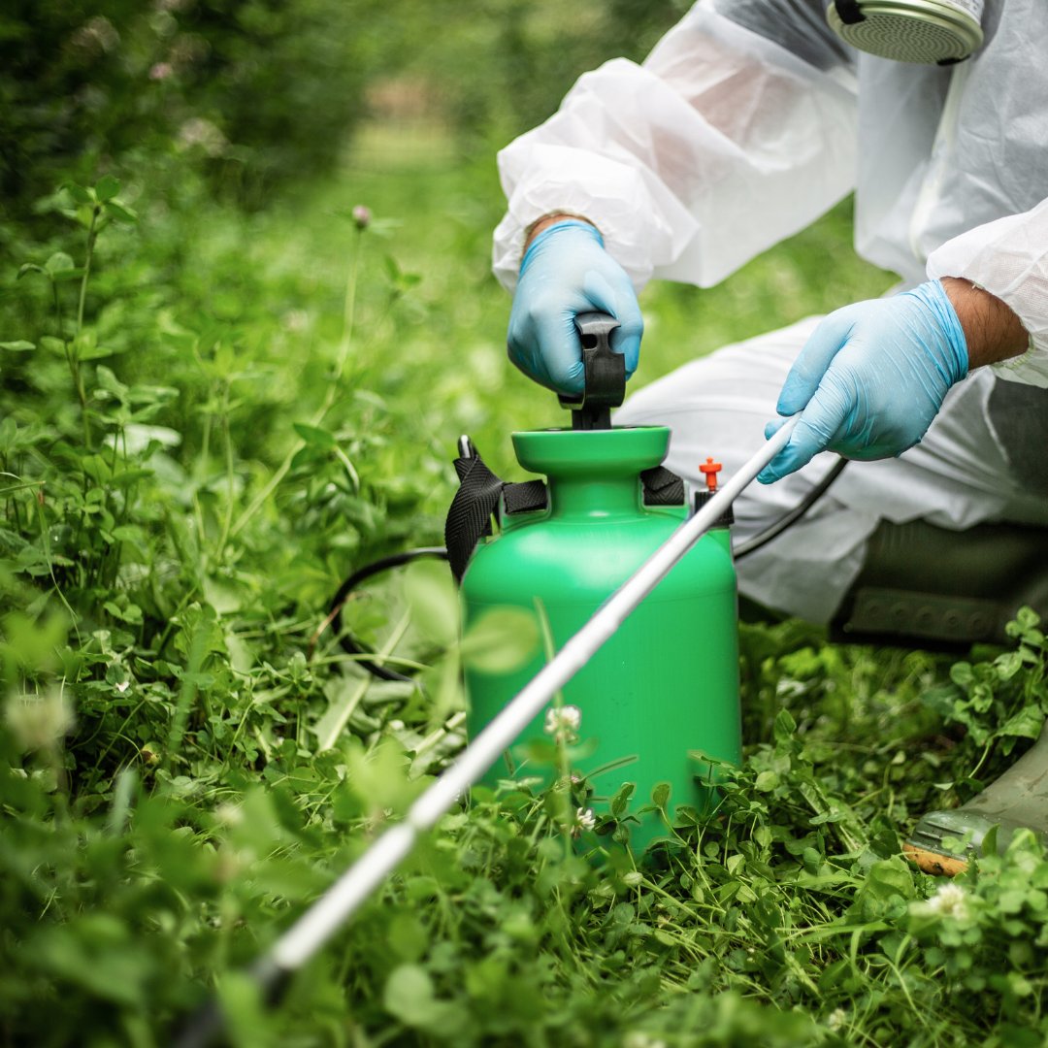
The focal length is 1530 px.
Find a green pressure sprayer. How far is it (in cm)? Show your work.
Position in the image: (576, 577)
Edges: (576, 322), (665, 829)
Size in pixels = sqrt((665 - 576)**2 + (829 - 322)**2) = 515 px
True size ~ 34.5 cm
Depth = focal length * true size / size in pixels = 1530 * 34.5 / 515 = 102.5 cm
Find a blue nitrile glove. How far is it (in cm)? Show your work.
Position in the image: (869, 378)
Edges: (759, 474), (952, 310)
Size in pixels = sqrt((952 - 759)**2 + (474 - 310)**2) = 253 px
True size ~ 17.8 cm
Depth = focal length * true size / size in pixels = 1530 * 17.8 / 253 = 107.6 cm
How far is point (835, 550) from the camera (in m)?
1.392
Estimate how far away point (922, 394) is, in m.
1.074
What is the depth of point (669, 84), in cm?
135.8
